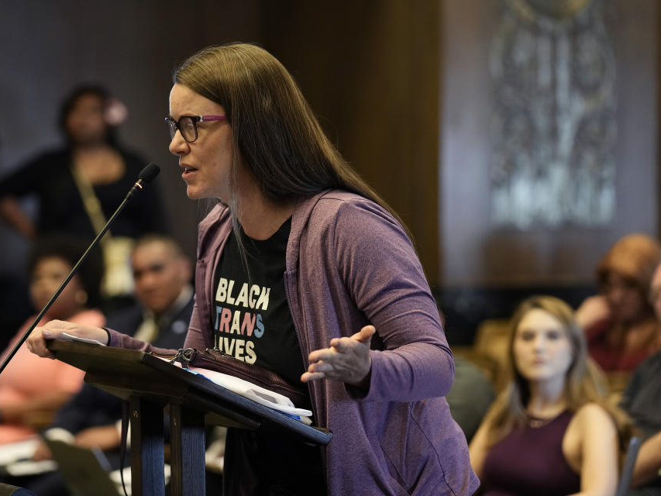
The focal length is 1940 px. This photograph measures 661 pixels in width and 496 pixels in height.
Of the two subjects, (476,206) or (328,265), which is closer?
(328,265)

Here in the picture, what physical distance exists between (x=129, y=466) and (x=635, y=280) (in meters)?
2.43

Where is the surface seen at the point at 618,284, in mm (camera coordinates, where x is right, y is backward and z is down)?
(1223, -8234, 156)

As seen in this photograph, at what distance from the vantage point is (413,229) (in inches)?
423

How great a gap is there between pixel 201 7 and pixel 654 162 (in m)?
3.26

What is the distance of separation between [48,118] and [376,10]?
233 cm

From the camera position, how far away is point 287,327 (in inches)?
135

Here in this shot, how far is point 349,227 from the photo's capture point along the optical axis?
10.7 feet

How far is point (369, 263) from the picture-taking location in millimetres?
3199

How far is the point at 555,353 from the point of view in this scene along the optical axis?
19.8ft

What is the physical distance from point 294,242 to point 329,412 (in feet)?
1.05

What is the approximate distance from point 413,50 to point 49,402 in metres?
3.58

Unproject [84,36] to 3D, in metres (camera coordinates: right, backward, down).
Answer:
(-1.57, -12.40, -1.35)

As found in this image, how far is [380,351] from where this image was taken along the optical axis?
3.00 metres

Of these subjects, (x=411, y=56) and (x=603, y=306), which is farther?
(x=411, y=56)

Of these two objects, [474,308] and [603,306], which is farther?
[474,308]

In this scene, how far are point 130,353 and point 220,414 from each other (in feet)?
0.75

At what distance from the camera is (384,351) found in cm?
299

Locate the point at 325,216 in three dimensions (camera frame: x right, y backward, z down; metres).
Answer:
(-0.01, -3.33, -0.05)

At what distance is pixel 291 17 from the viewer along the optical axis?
1250cm

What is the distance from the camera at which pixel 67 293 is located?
8.29 m

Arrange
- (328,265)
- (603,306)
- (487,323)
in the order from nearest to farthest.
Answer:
(328,265)
(603,306)
(487,323)

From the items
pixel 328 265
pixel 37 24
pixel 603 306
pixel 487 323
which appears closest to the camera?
pixel 328 265
